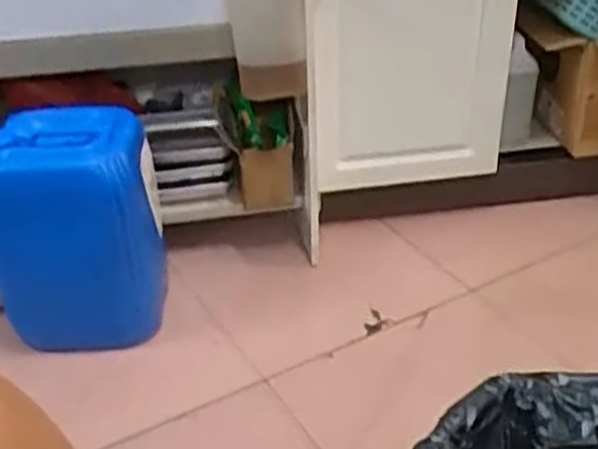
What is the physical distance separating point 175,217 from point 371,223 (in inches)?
17.55

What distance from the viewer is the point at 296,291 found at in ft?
5.49

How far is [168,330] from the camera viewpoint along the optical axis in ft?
5.32

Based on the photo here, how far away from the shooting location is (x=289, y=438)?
1364 mm

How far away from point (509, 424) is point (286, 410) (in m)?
0.88

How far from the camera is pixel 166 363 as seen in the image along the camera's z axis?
1.56 meters

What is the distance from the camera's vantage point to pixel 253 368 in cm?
152.6

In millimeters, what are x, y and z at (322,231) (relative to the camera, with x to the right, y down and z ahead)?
(51, 15, 1764)

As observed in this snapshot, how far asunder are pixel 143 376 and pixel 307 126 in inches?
23.48

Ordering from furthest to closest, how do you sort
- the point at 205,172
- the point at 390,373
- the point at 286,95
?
the point at 205,172 → the point at 286,95 → the point at 390,373

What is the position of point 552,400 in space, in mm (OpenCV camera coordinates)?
(177, 123, 554)

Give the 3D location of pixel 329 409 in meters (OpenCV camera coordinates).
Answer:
(0.053, 0.325, 1.402)

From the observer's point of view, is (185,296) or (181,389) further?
(185,296)

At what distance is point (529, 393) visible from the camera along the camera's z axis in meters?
0.55

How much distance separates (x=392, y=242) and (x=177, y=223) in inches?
18.90

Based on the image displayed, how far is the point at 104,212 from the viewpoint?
1.47m

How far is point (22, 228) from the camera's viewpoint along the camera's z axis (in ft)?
4.82

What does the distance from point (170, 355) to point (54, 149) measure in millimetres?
451

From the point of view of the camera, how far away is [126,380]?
154.5cm

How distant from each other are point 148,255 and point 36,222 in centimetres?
21.2

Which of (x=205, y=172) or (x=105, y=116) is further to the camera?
(x=205, y=172)

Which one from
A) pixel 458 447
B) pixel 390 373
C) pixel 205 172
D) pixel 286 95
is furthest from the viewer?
pixel 205 172

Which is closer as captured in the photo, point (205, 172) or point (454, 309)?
point (454, 309)
